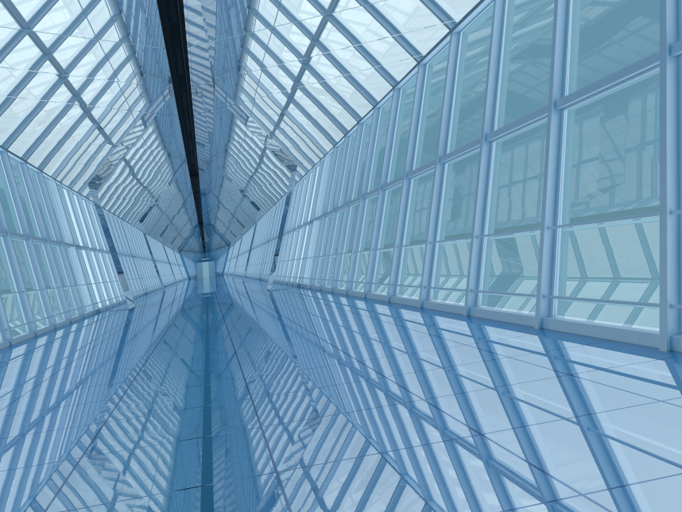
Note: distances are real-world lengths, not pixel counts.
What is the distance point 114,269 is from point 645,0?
38.7m

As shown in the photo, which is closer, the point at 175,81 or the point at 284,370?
the point at 284,370

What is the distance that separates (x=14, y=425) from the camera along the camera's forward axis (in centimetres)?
556

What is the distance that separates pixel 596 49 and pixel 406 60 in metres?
33.2

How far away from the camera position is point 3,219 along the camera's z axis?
51.3ft

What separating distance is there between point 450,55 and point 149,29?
19.2 feet

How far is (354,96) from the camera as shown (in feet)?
48.8

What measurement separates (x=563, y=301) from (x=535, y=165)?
6516 mm

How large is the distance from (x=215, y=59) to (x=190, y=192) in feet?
52.1

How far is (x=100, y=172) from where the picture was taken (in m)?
20.5

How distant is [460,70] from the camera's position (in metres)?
34.6

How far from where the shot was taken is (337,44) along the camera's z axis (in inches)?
394

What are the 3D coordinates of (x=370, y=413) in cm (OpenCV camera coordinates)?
(18, 88, 452)

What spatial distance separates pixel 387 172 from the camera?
1525 cm

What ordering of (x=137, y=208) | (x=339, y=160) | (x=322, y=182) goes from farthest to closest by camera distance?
(x=339, y=160)
(x=137, y=208)
(x=322, y=182)

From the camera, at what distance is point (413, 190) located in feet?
93.7

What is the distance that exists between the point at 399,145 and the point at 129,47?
2322 cm

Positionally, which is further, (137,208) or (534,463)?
(137,208)

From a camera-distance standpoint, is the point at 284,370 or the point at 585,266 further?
the point at 585,266

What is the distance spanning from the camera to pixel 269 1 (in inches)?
283

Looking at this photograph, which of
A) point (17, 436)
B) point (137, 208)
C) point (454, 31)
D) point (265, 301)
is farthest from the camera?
point (137, 208)

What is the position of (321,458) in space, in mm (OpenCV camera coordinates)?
(-94, 916, 3699)

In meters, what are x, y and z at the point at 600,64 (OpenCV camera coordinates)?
(16.32, -11.50, 40.78)
